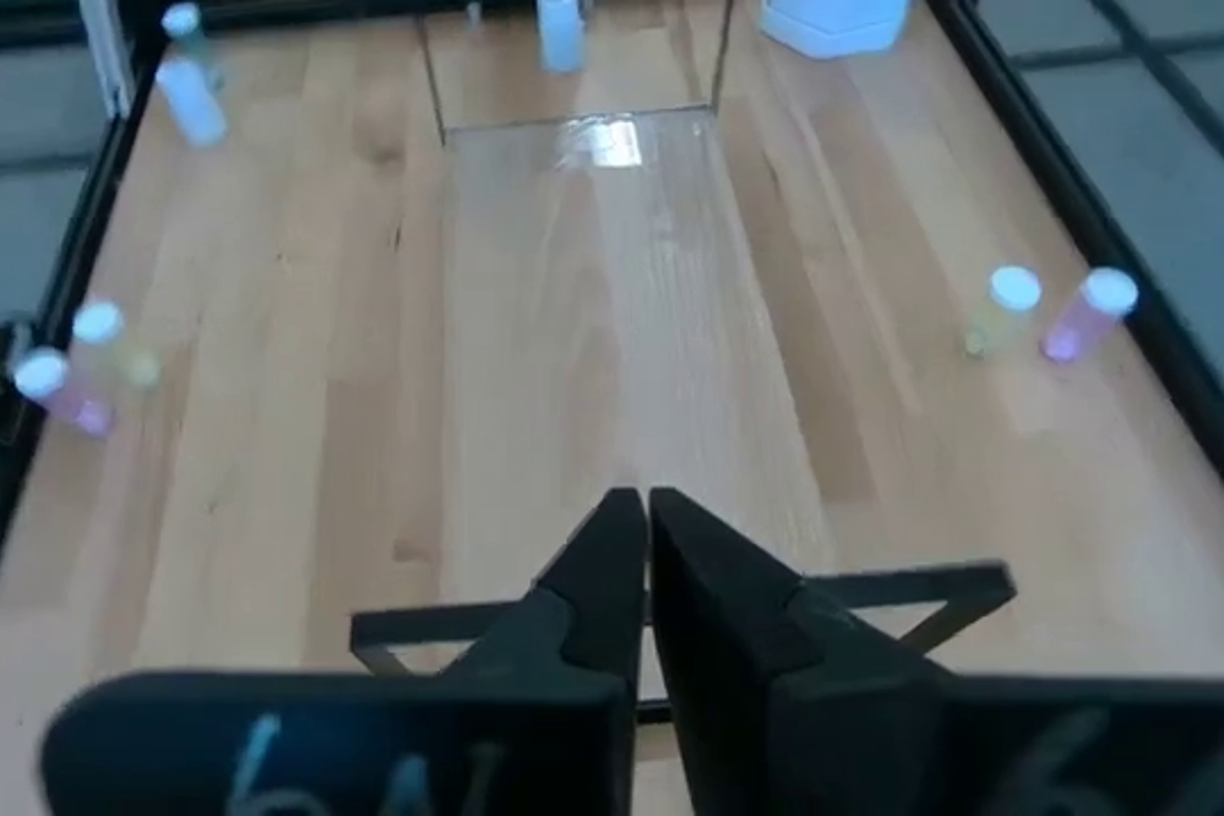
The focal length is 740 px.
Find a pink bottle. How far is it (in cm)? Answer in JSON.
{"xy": [1107, 293], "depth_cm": 41.9}
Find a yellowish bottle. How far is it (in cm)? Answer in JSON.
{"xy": [1003, 318], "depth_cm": 43.7}
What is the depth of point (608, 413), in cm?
41.2
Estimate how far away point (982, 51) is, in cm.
61.0
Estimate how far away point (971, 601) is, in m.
0.223
